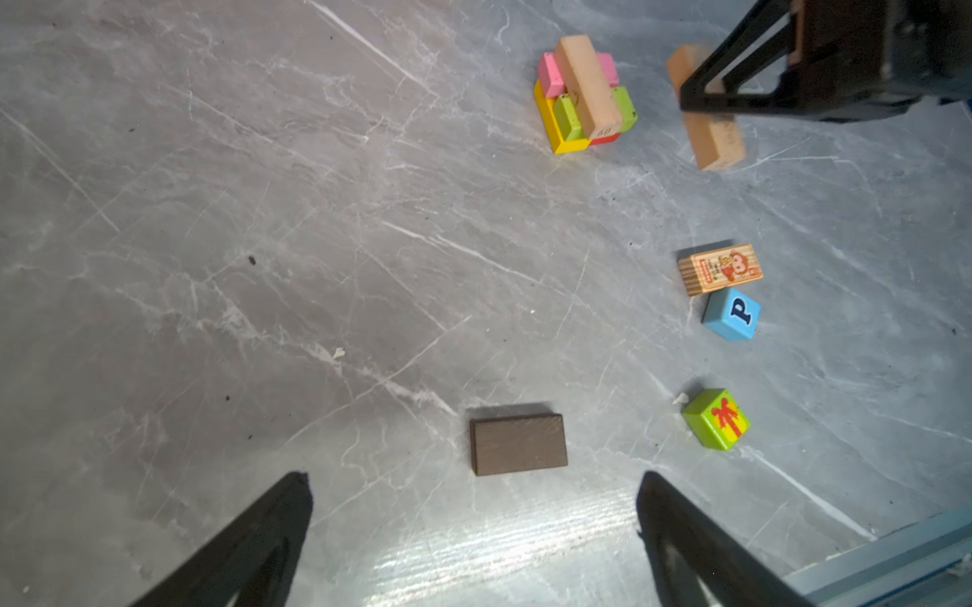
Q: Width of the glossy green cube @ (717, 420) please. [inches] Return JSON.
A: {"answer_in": 1.3}
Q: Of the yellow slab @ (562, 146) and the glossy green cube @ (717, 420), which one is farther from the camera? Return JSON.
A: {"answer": "yellow slab"}
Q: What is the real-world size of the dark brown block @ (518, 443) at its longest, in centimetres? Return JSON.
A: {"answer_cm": 6.0}
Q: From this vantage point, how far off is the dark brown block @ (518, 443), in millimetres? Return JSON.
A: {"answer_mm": 215}
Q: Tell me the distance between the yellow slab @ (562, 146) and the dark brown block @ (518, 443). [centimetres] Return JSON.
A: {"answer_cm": 21.6}
